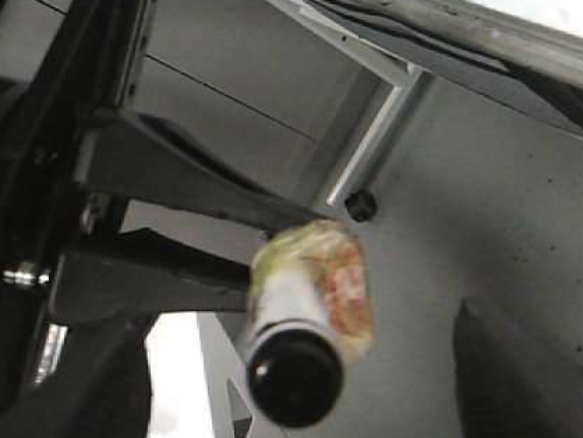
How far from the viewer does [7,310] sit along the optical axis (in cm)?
20.2

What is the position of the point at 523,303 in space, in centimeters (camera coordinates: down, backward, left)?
(14.1, -116.1, -39.0)

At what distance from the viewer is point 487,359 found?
0.096m

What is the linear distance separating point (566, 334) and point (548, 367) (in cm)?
109.7

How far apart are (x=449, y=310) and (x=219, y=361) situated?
2.592 feet

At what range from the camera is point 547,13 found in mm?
260

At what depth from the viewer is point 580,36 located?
0.252 meters

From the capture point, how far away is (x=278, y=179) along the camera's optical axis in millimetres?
1411

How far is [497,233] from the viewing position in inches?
48.30

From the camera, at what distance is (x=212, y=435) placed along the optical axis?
21.32 inches

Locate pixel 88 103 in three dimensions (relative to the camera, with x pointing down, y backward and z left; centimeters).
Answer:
(-3.4, -20.3, 6.0)

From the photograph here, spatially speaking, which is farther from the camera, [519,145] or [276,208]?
[519,145]

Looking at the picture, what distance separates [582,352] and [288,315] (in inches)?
42.56

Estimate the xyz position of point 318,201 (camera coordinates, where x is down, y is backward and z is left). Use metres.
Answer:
(-0.038, -1.498, -0.060)

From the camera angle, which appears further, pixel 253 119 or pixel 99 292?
pixel 253 119

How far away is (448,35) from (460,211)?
3.322 feet

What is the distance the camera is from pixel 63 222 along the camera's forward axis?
201 mm

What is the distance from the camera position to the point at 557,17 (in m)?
0.257

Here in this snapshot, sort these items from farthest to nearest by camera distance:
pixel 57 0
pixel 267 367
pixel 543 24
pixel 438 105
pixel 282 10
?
pixel 438 105
pixel 282 10
pixel 57 0
pixel 543 24
pixel 267 367

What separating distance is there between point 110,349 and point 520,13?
23.3 centimetres

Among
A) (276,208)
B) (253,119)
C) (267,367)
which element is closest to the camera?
(267,367)

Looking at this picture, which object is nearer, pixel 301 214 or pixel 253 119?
pixel 301 214

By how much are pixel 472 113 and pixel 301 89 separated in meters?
0.338
